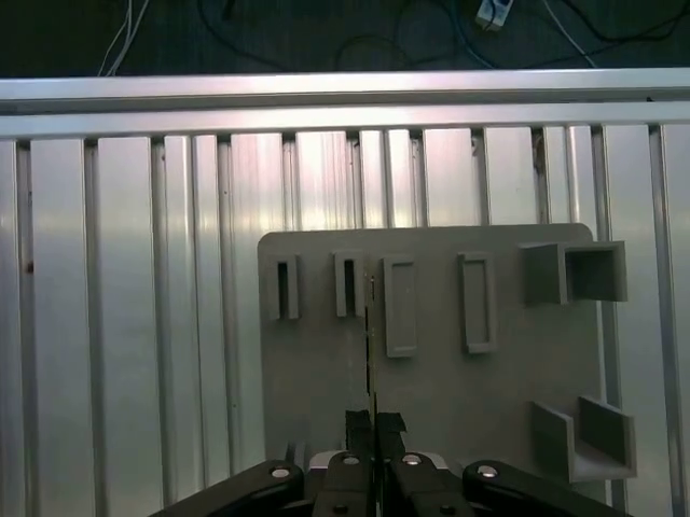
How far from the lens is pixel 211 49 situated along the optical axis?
1088 mm

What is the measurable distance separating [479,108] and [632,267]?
0.468 feet

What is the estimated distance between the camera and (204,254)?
0.26 m

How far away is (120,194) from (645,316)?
0.34 meters

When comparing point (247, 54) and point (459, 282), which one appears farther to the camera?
point (247, 54)

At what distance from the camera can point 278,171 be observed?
263mm

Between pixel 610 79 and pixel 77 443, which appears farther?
pixel 610 79

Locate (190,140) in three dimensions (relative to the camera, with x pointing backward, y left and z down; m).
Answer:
(-0.262, 0.094, -0.077)

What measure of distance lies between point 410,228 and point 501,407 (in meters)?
0.12

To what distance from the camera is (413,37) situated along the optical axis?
1.12 metres

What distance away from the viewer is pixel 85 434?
0.25 metres

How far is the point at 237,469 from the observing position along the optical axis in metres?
0.26

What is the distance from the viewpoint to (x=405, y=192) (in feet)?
0.88

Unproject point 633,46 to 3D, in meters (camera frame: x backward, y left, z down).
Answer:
(-1.169, -0.803, -0.604)

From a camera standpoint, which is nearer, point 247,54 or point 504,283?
point 504,283

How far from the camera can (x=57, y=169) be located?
256mm

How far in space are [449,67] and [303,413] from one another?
3.632 ft

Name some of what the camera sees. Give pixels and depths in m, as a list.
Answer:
- ram (372, 345): 0.252 m
- slatted aluminium table (130, 270): 0.256 m
- tray (442, 400): 0.255 m
